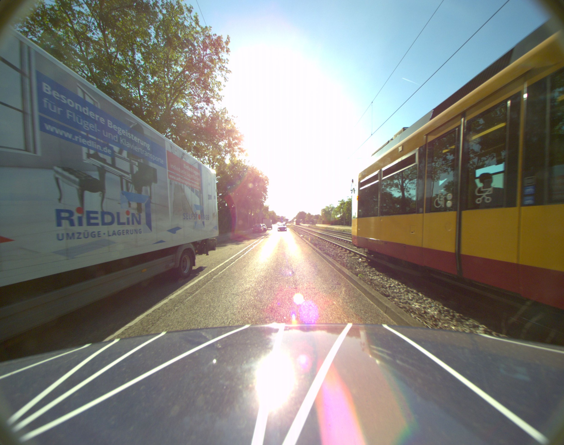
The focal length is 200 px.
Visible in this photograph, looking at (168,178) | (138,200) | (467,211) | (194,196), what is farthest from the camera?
(194,196)

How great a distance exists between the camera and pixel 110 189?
10.7 feet

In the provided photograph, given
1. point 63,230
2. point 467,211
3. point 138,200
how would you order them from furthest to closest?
point 138,200 > point 467,211 > point 63,230

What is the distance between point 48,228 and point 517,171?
218 inches

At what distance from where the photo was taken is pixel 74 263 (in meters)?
2.67

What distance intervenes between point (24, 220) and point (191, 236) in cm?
388

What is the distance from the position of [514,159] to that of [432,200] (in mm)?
1346

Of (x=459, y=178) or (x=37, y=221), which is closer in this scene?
(x=37, y=221)

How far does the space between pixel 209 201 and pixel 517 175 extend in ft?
25.4

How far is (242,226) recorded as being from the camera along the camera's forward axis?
43915 mm

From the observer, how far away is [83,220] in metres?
2.79

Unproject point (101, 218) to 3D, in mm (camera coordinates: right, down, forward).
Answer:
(-2835, -91, 3097)

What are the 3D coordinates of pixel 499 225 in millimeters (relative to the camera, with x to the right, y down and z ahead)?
(2645, 11, 2425)

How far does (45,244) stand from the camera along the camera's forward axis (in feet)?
7.72

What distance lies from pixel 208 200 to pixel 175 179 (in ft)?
7.49

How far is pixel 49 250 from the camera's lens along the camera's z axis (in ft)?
7.83

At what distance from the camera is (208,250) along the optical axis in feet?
27.1

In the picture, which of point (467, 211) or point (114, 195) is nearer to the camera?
point (467, 211)

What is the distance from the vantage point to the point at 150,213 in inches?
167

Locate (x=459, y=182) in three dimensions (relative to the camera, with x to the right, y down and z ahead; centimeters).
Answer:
(265, -64, 298)

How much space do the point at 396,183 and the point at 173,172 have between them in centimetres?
753

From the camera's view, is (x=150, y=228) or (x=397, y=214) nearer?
(x=150, y=228)

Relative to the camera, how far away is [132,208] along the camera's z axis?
3740 mm
